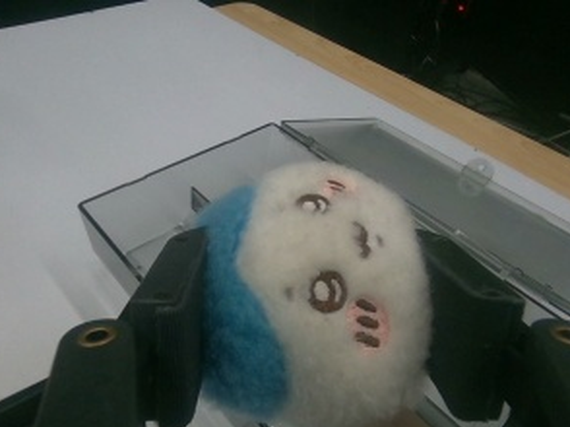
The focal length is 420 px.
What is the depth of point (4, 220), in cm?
24.1
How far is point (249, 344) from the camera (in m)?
0.069
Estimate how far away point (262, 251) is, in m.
0.073
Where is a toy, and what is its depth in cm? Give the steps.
Pixel: (318, 317)
Edge pixels: (207, 305), (428, 297)
Apparent span = √((428 − 207)² + (305 − 297)²) = 221 px
Real span ≈ 3.9 cm
Distance from the camera = focal length × real span / apparent span = 420 × 3.9 / 221 = 7.4 cm
